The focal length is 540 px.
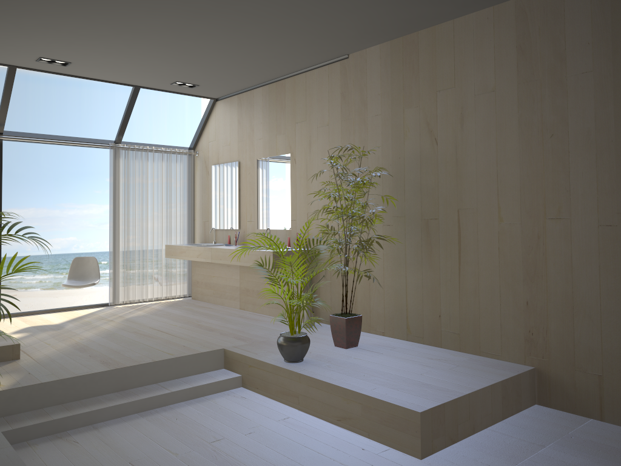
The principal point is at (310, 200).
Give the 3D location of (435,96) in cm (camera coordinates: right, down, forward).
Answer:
(108, -89, 461)

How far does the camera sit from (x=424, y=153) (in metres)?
4.70

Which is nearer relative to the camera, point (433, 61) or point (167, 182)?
point (433, 61)

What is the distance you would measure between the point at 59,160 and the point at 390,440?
1530cm

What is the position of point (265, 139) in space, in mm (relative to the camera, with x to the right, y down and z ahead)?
(-537, -733, 6467)

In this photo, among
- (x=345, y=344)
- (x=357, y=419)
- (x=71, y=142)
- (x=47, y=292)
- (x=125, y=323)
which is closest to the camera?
(x=357, y=419)

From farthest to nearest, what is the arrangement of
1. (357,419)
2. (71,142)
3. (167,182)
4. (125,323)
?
(167,182)
(71,142)
(125,323)
(357,419)

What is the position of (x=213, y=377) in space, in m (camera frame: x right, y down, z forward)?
(-0.78, 1.42, 4.32)

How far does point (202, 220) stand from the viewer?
7.57m

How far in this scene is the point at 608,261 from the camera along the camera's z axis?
3552 millimetres

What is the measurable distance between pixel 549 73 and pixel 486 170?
0.84 meters

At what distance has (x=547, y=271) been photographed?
3855mm

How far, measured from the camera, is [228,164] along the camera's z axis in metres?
7.04

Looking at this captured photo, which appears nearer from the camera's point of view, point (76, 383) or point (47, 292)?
point (76, 383)

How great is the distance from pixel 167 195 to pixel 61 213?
33.3 ft

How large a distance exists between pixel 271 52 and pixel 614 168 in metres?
3.24

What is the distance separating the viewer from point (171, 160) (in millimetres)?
7427

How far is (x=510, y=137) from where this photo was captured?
409 cm

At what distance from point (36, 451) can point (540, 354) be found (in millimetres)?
3384

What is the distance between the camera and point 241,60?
5583 millimetres

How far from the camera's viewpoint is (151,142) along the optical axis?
56.4ft

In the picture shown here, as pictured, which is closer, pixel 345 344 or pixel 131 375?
pixel 131 375

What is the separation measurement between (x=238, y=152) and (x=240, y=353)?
124 inches
